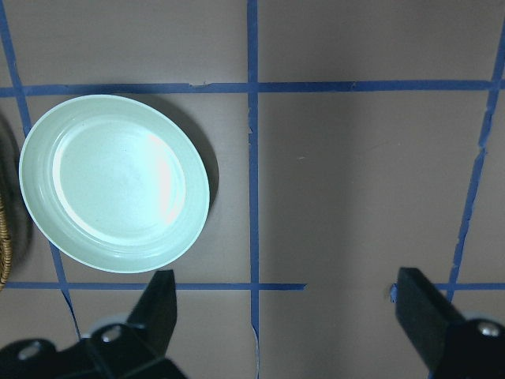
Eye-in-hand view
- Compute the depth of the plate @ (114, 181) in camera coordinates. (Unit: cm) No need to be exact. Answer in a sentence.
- The distance between the camera and the plate @ (114, 181) comes out to 40 centimetres.
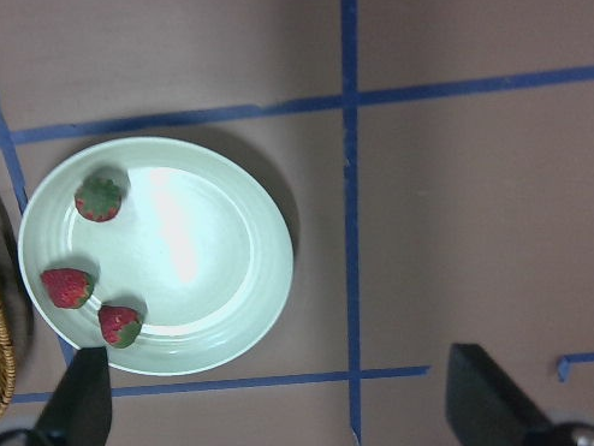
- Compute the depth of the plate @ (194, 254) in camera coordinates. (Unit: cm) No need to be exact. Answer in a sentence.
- The distance between the camera and the plate @ (194, 254) comes out to 42 centimetres.
